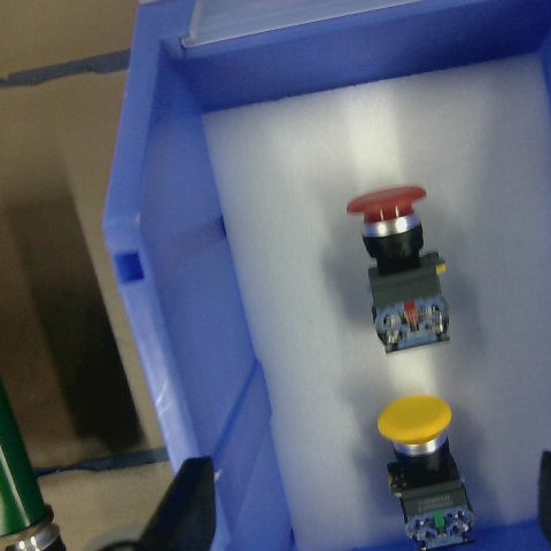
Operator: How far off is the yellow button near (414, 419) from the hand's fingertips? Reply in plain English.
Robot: The fingertips are 12.4cm from the yellow button near (414, 419).
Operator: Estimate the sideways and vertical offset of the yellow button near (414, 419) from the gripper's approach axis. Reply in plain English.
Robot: The alignment correction needed for the yellow button near (414, 419) in the gripper's own frame is 3.0cm right and 3.0cm down.
